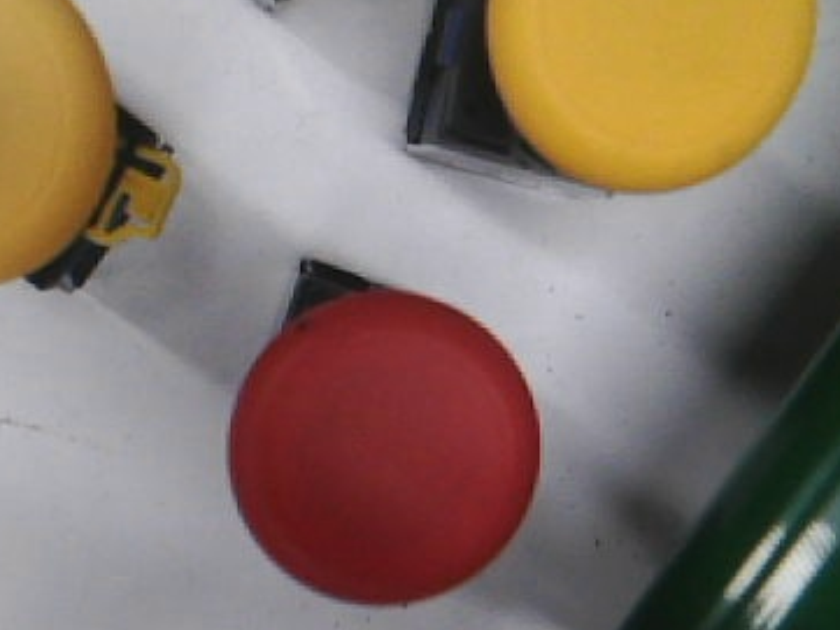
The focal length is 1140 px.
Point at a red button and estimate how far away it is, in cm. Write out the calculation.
Location: (385, 447)
Edges: (385, 291), (385, 603)
Span in pixels = 603 − 291 = 312 px
True span ≈ 3.8 cm
Distance = focal length × true span ÷ span in pixels = 1140 × 3.8 ÷ 312 = 13.9 cm
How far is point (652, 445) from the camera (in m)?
0.22
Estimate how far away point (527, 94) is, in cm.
13.2
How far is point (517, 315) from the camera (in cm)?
21.2
